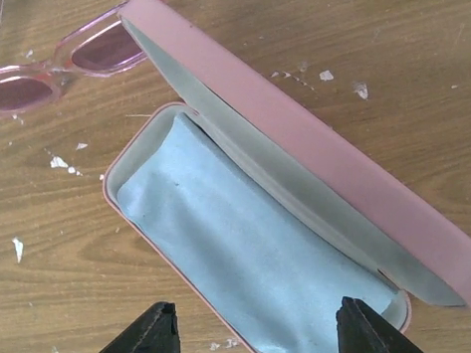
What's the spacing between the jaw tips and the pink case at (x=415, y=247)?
Approximately 1.8 inches
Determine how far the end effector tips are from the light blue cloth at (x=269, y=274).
Approximately 3.7 inches
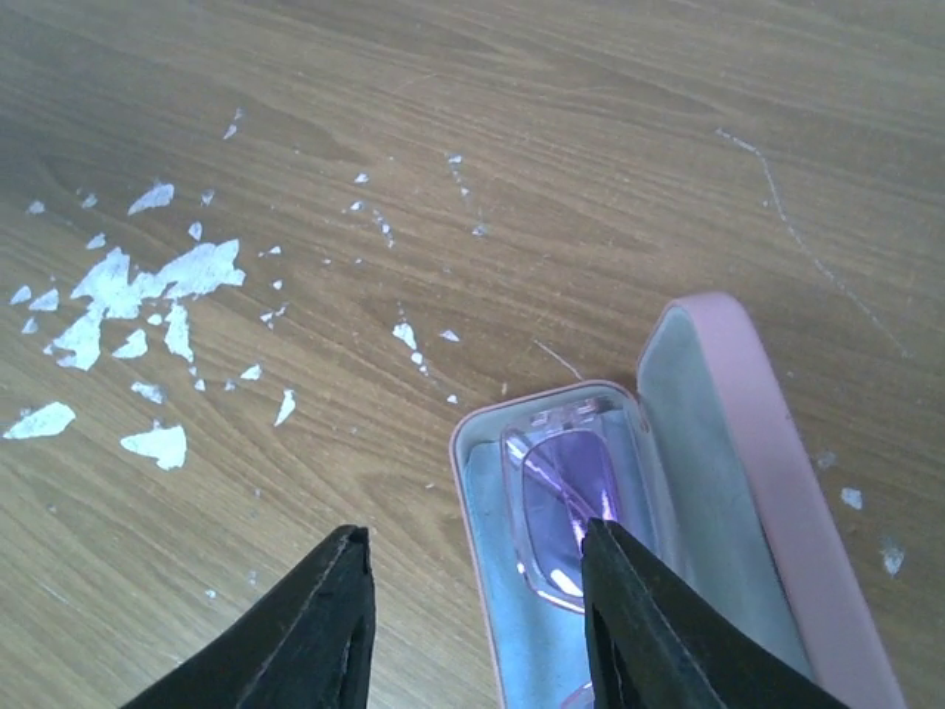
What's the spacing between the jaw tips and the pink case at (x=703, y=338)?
Approximately 2.9 inches
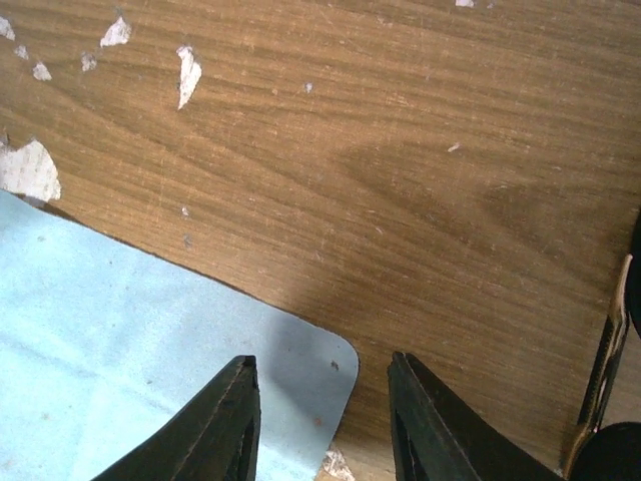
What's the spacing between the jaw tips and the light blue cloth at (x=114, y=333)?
Approximately 2.5 inches
